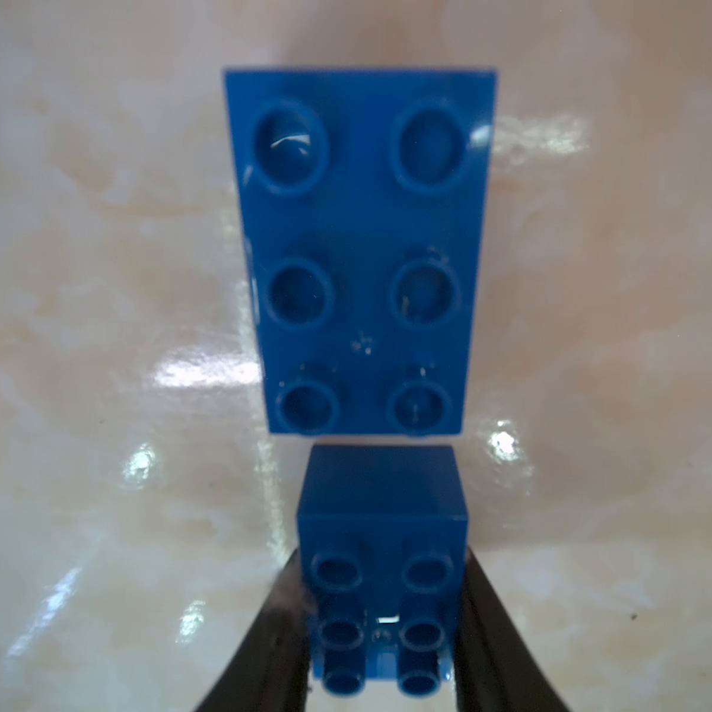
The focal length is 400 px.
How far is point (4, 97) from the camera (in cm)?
6.4
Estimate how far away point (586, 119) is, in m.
0.07
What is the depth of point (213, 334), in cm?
8.0
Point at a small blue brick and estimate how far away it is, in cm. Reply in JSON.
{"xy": [380, 629], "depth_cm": 7.9}
